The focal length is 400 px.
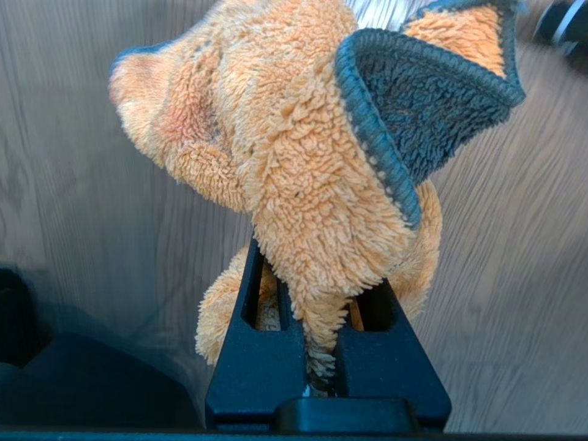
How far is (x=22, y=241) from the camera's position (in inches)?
17.18

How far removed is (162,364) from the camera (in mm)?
512

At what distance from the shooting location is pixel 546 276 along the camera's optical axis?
48.1 cm

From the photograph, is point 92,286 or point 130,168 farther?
point 92,286

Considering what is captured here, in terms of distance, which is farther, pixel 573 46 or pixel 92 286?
pixel 92 286

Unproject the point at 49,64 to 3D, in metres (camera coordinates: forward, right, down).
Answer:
(0.362, -0.234, -0.150)

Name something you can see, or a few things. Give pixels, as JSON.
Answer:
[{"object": "fluffy orange terry cloth", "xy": [309, 183]}]

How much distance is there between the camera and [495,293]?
489 millimetres

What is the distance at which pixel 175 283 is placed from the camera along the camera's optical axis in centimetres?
46.3

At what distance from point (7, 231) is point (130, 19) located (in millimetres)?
278

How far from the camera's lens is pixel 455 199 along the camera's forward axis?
438 millimetres

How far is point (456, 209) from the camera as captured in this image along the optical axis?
1.449 feet

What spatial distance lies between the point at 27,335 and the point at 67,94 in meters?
0.30

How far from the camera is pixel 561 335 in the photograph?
51.9 cm

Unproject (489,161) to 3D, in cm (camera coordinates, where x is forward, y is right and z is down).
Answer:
(42.2, 20.3, -6.2)

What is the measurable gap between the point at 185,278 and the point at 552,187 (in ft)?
1.38

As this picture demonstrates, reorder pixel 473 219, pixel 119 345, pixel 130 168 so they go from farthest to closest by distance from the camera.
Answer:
pixel 119 345, pixel 473 219, pixel 130 168

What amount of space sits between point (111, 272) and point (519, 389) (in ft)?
1.85
